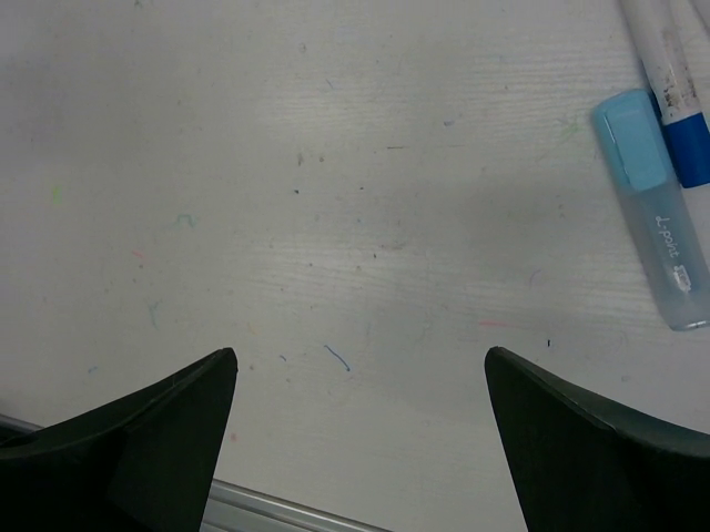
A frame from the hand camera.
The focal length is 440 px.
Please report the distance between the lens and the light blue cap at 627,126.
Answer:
roughly 19.6 cm
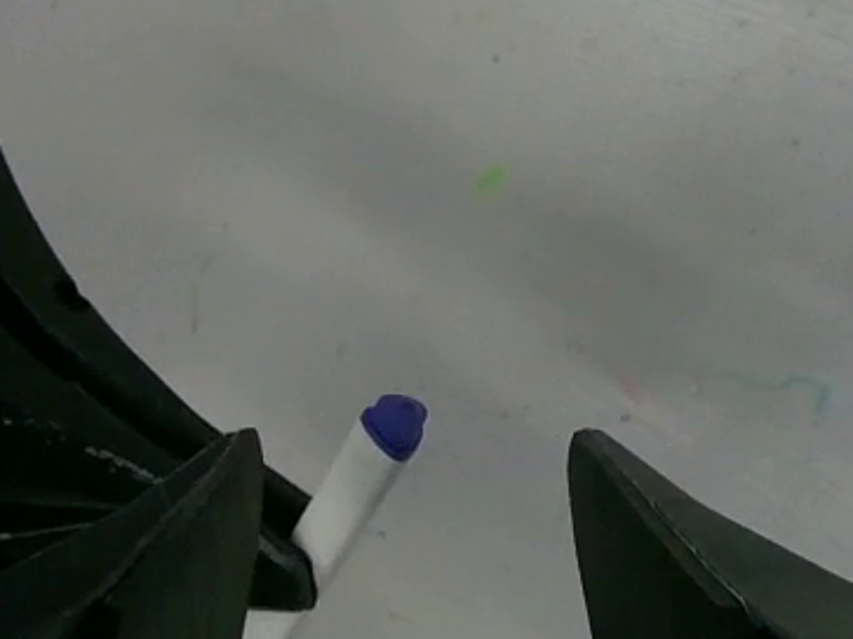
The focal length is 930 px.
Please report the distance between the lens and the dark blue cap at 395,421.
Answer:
roughly 17.7 cm
